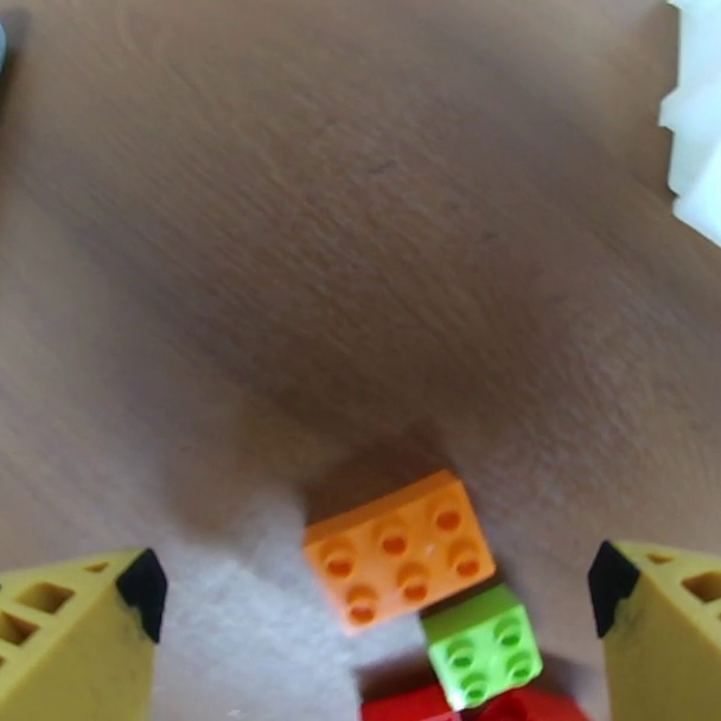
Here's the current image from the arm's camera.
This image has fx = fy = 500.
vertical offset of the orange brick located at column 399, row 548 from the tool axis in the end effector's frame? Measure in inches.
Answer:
Go 0.9 in down.
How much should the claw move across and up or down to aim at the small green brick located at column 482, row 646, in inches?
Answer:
1.3 in to the right and 2.1 in down.
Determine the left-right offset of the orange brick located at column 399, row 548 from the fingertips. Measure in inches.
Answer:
Approximately 0.3 in to the right.
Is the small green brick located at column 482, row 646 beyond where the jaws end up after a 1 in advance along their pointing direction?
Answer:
no
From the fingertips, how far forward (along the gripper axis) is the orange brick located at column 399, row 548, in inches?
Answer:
1.1 in in the pointing direction.
